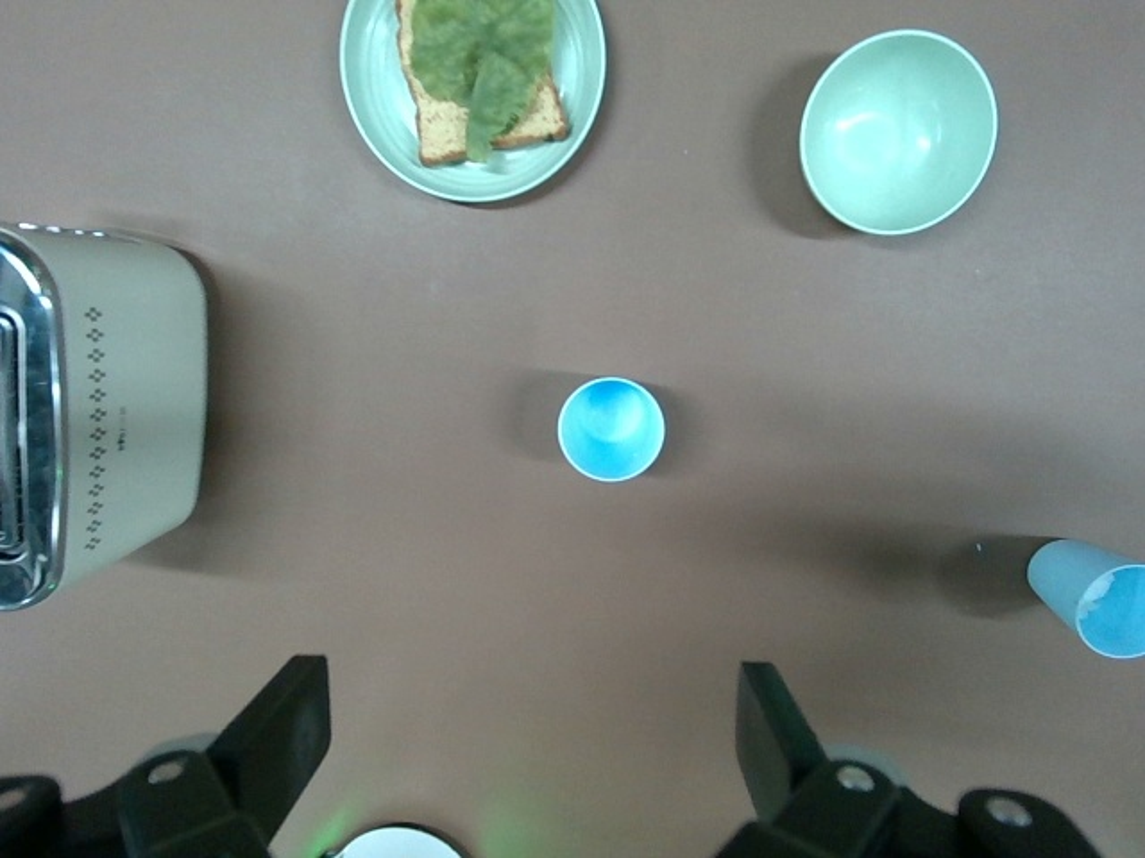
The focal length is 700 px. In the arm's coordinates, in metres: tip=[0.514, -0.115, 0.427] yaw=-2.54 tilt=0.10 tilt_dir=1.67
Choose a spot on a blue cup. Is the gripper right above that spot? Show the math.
Blue cup: pixel (610, 424)
Where the gripper would land: (589, 423)
Gap right in the picture ~ 0.018 m
Gap up in the picture ~ -0.002 m
Picture right, in the arm's axes = (cos(yaw), sin(yaw)) = (cos(-2.54), sin(-2.54)) = (-0.824, -0.566)
Picture up, in the arm's axes = (-sin(yaw), cos(yaw)) = (0.566, -0.824)
Move = gap right * picture right + gap up * picture up = 0.018 * (-0.824, -0.566) + (-0.002) * (0.566, -0.824) = (-0.016, -0.009) m
Target = tip + move = (0.514, -0.115) + (-0.016, -0.009) = (0.498, -0.124) m
Distance to move = sqrt((-0.016)**2 + (-0.009)**2) = 0.018 m
Lined up (within 0.02 m)? 0.018 < 0.02, so yes
